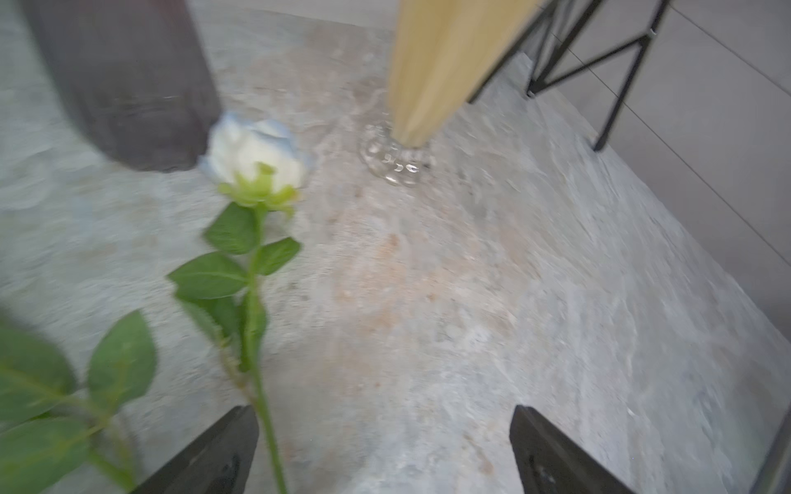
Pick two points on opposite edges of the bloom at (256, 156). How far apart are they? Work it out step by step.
Actual size ≈ 6.2 cm
Edge pixels: (239, 203), (271, 119)
Size in the image = sqrt((271 - 239)^2 + (203 - 119)^2) = 90 px
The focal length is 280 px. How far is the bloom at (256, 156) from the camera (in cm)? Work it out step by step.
Depth = focal length * actual size / size in the image = 280 * 6.2 / 90 = 19.3 cm
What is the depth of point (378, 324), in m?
0.214
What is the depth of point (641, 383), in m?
0.267
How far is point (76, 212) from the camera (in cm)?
18.9
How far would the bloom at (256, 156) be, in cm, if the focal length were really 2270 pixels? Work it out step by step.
Depth = focal length * actual size / size in the image = 2270 * 6.2 / 90 = 156.4 cm
